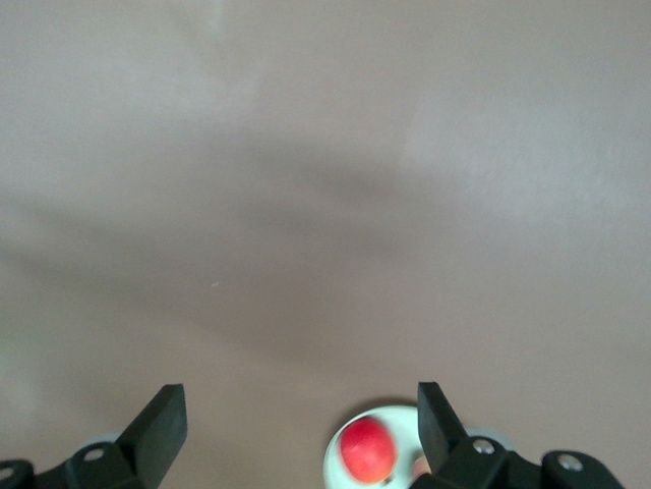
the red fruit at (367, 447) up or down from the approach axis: Down
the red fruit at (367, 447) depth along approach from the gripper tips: 30.9cm
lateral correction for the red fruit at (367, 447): Right 6.4cm
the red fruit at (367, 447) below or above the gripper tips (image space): Below
